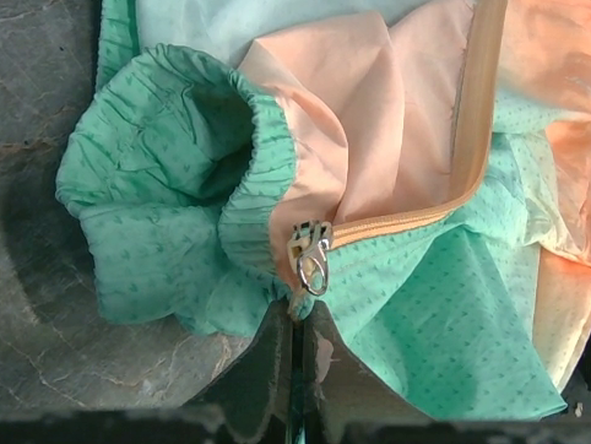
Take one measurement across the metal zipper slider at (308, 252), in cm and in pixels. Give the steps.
Actual span ≈ 1.9 cm
Endpoints: (305, 290), (312, 221)
Span in the image = √((312 - 305)² + (290 - 221)²) = 69 px
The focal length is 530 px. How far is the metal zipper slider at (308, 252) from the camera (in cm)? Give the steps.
Distance = focal length · actual span / span in the image = 530 · 1.9 / 69 = 14.6 cm
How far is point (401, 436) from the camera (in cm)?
3.3
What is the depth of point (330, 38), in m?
0.231
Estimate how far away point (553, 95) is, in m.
0.400
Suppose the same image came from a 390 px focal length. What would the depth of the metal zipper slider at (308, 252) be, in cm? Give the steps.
Distance = focal length · actual span / span in the image = 390 · 1.9 / 69 = 10.7 cm
